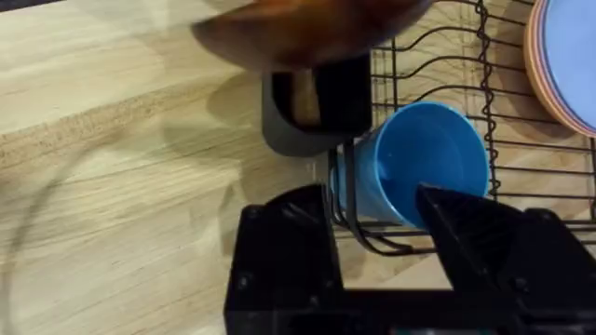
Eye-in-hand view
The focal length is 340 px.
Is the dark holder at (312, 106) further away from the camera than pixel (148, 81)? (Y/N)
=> N
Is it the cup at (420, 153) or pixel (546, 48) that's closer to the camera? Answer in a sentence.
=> Between the cup at (420, 153) and pixel (546, 48), the one more in the foreground is the cup at (420, 153).
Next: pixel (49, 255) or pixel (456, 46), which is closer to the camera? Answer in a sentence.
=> Comparing pixel (49, 255) and pixel (456, 46), the smaller distance from the camera belongs to pixel (49, 255).
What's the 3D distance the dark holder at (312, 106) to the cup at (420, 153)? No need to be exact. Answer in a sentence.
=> distance from the dark holder at (312, 106) to the cup at (420, 153) is roughly 9 cm
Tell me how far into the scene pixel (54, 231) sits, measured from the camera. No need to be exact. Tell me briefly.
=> Looking through the camera, pixel (54, 231) is about 24 cm away.
